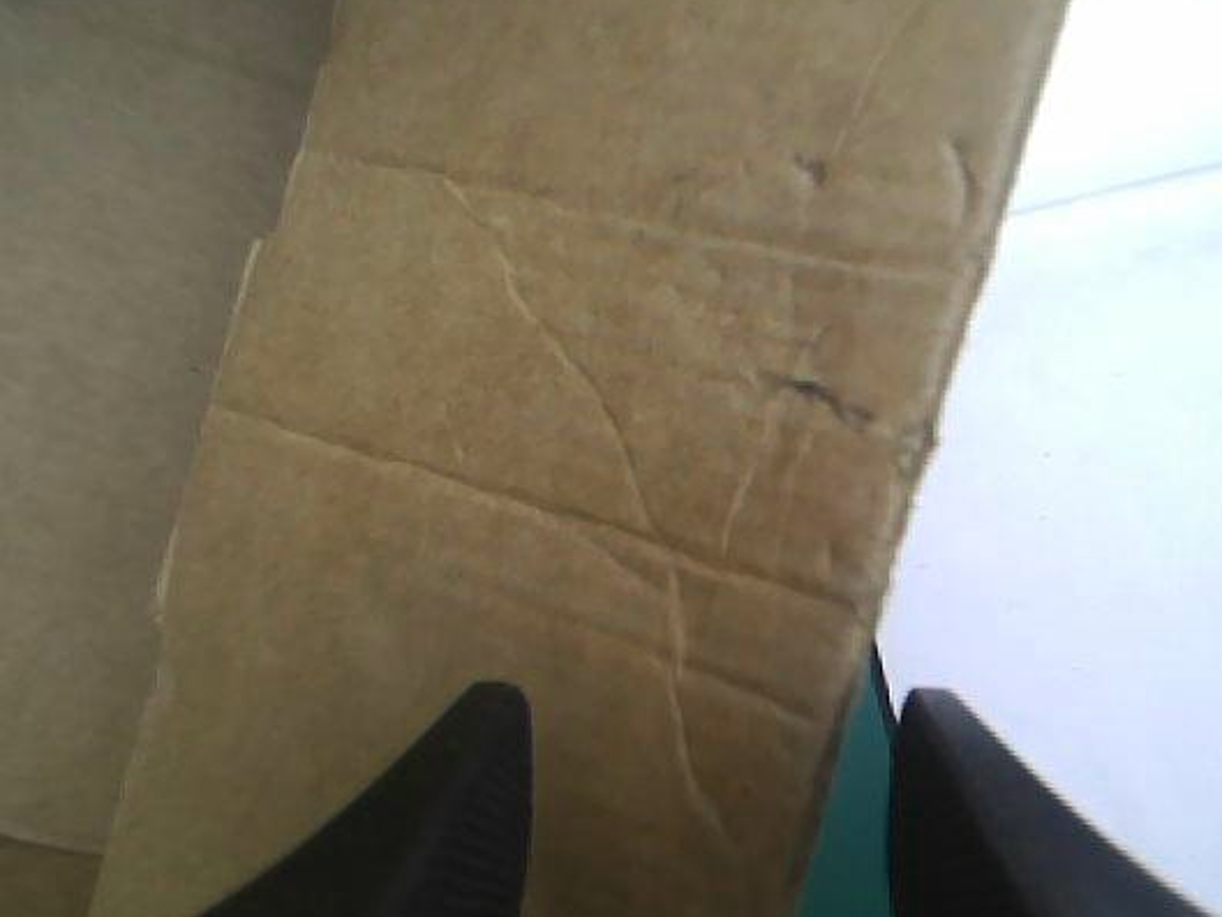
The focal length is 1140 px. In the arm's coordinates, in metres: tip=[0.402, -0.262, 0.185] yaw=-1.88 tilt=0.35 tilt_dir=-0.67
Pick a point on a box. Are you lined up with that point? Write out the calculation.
Box: at (590, 430)
Where the gripper would land: (712, 768)
Error right in the image ≈ -0.013 m
Error up in the image ≈ 0.036 m
Image right, in the arm's axes = (cos(yaw), sin(yaw)) = (cos(-1.88), sin(-1.88)) = (-0.304, -0.953)
Image up, in the arm's axes = (-sin(yaw), cos(yaw)) = (0.953, -0.304)
Move = error right · image right + error up · image up = -0.013 · (-0.304, -0.953) + 0.036 · (0.953, -0.304) = (0.038, 0.001) m
New position = tip + move = (0.402, -0.262) + (0.038, 0.001) = (0.440, -0.261) m
Distance to move = √(0.038² + 0.001²) = 0.038 m
Lined up (within 0.02 m)? 0.038 ≥ 0.02, so no
